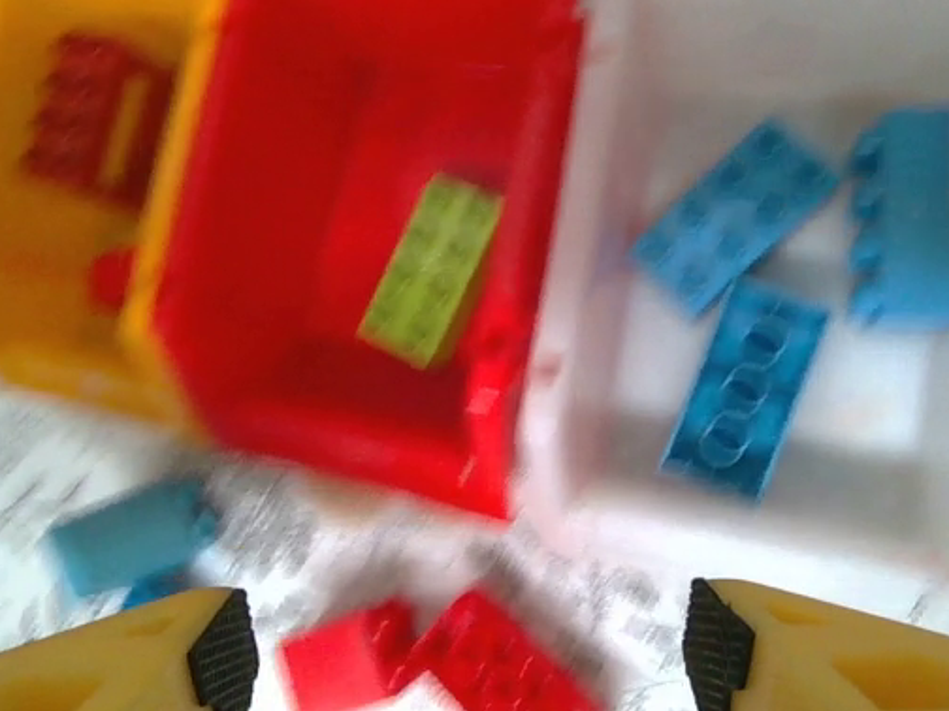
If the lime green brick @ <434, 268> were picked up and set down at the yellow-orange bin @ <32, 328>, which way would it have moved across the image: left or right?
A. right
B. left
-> B. left
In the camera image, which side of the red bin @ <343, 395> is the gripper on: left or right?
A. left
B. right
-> B. right
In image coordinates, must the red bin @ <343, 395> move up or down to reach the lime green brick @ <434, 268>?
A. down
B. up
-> B. up
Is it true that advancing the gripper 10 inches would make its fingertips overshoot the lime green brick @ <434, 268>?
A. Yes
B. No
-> A. Yes
